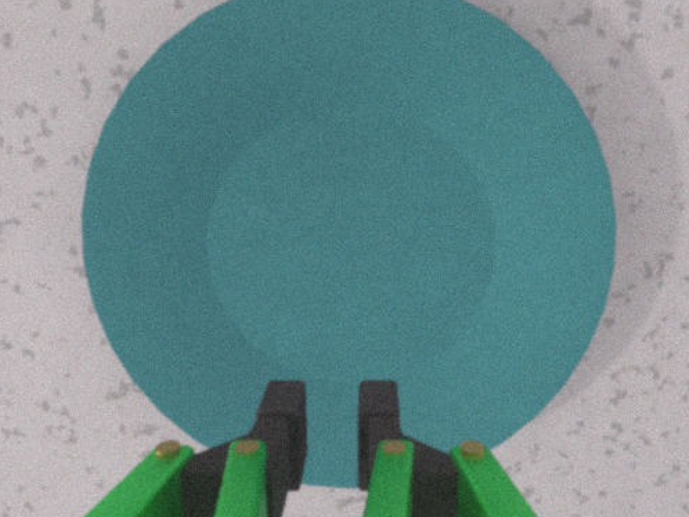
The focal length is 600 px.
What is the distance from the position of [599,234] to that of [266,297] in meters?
0.145

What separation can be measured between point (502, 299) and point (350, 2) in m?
0.138

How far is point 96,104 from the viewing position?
25.4 centimetres

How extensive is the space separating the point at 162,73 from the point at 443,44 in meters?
0.107

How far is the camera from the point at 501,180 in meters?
0.249

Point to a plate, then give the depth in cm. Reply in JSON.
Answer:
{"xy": [349, 217], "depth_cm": 25.9}

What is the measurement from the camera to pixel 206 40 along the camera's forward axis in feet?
0.752

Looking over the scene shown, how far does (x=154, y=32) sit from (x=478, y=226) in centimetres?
15.4

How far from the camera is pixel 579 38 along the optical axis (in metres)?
0.239

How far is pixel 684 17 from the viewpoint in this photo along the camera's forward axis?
9.25 inches

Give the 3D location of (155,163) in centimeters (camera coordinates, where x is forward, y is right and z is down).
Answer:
(24.7, -7.6, -3.8)

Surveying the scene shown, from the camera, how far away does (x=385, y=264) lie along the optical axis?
265 mm

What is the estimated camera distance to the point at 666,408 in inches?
11.19

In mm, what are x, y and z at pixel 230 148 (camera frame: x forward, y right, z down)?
(251, -47, -45)

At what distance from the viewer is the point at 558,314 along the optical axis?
25.7 cm
